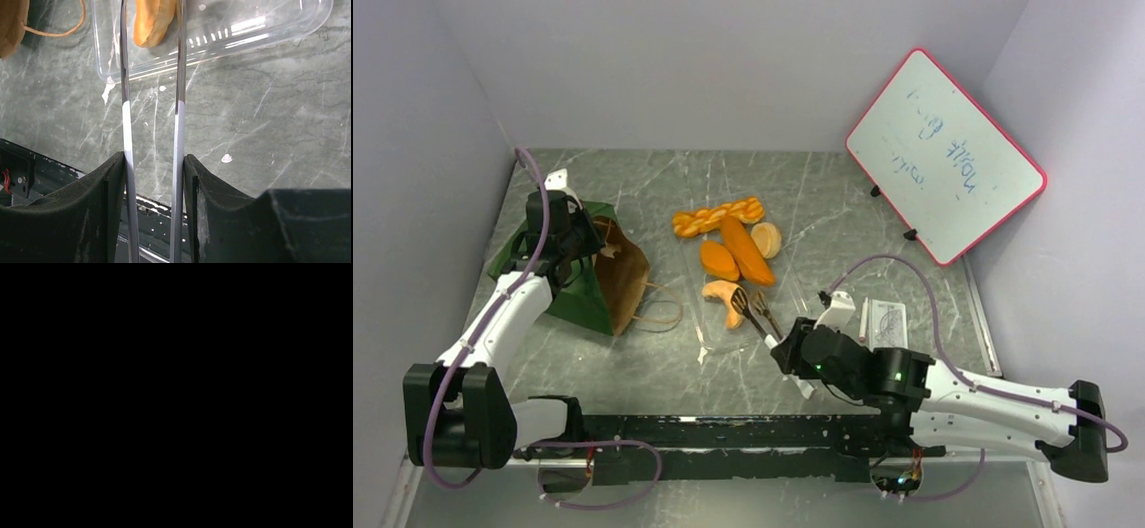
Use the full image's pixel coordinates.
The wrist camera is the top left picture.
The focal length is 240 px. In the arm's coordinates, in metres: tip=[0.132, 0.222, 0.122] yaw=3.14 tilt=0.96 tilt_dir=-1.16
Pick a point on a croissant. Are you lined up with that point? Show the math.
Croissant: at (149, 22)
Going straight down, the gripper lands at: (214, 146)
Error right in the image ≈ -0.053 m
Error up in the image ≈ 0.126 m
Image right, in the arm's axes = (cos(yaw), sin(yaw)) = (cos(3.14), sin(3.14)) = (-1.000, 0.002)
Image up, in the arm's axes = (-sin(yaw), cos(yaw)) = (-0.002, -1.000)
Move = error right * image right + error up * image up = -0.053 * (-1.000, 0.002) + 0.126 * (-0.002, -1.000) = (0.053, -0.126) m
Target = tip + move = (0.132, 0.222) + (0.053, -0.126) = (0.185, 0.096) m
Length of the move = sqrt(0.053^2 + (-0.126)^2) = 0.137 m
Lined up (within 0.02 m)? 0.137 >= 0.02, so no
